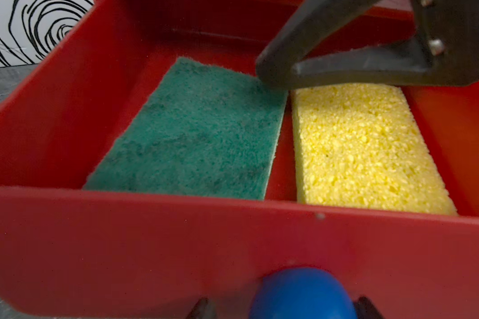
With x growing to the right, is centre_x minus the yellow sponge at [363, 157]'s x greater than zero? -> no
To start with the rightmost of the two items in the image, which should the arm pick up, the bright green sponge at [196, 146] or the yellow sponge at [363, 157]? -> the yellow sponge
